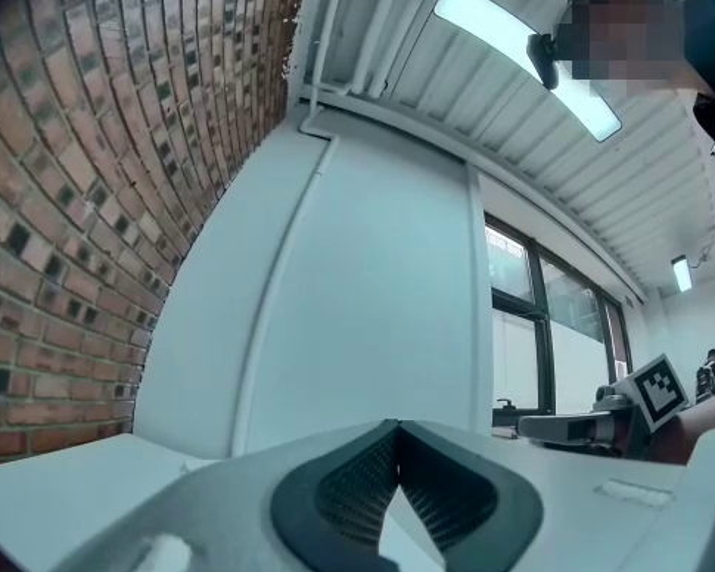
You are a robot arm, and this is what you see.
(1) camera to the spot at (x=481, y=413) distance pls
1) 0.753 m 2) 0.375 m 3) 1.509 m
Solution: 1
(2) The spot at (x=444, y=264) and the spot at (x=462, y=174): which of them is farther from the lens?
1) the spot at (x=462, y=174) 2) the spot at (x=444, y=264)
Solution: 1
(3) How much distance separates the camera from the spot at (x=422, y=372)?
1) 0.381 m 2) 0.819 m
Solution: 2
